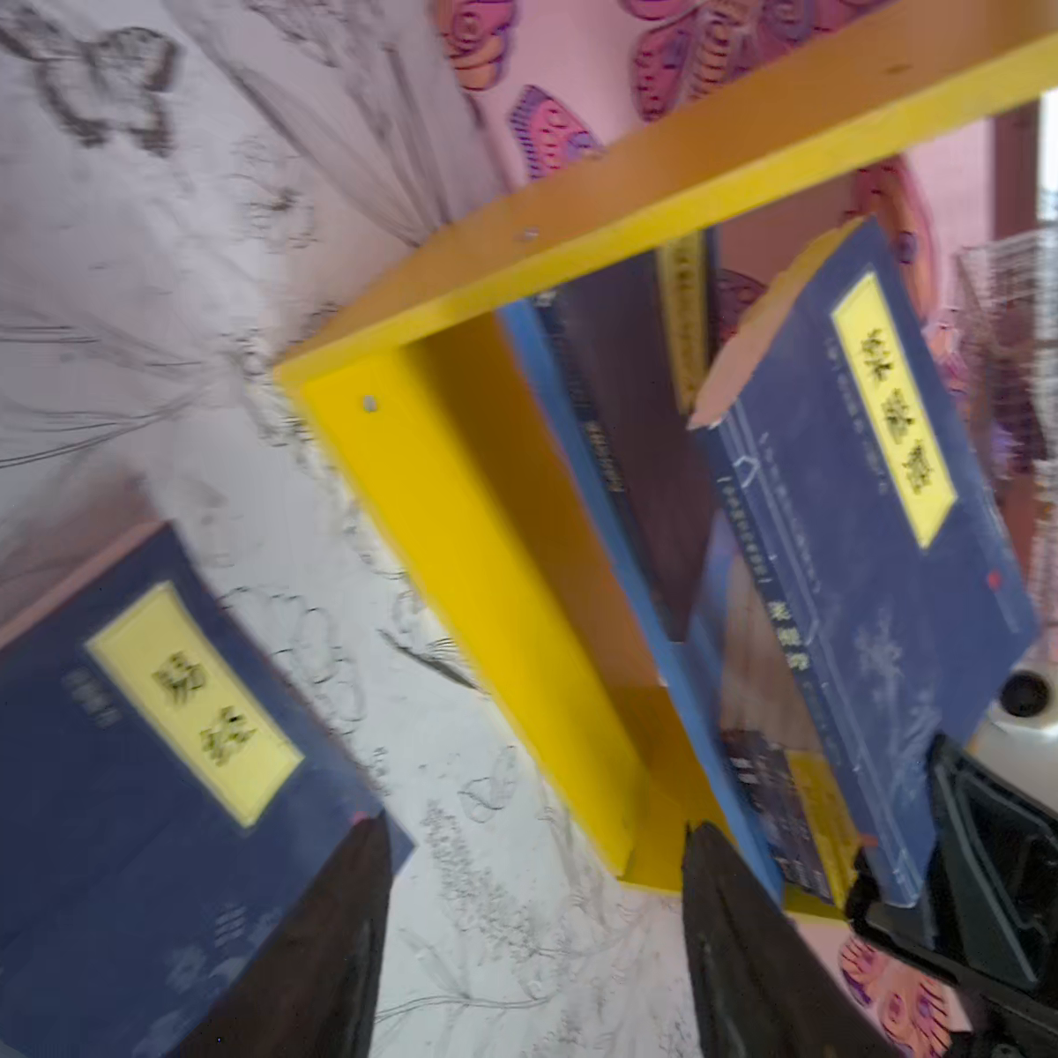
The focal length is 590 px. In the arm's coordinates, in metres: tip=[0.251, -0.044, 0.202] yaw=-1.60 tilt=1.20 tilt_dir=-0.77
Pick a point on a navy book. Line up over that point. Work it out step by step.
Navy book: pixel (853, 494)
Where the gripper would land: (37, 797)
Error right in the image ~ 0.118 m
Error up in the image ~ 0.082 m
Image right, in the arm's axes = (cos(yaw), sin(yaw)) = (cos(-1.60), sin(-1.60)) = (-0.029, -1.000)
Image up, in the arm's axes = (-sin(yaw), cos(yaw)) = (1.000, -0.029)
Move = error right * image right + error up * image up = 0.118 * (-0.029, -1.000) + 0.082 * (1.000, -0.029) = (0.079, -0.120) m
Goal = tip + move = (0.251, -0.044) + (0.079, -0.120) = (0.330, -0.164) m
Distance to move = sqrt(0.079**2 + (-0.120)**2) = 0.144 m
Lined up before moving (within 0.02 m)? 0.144 >= 0.02, so no
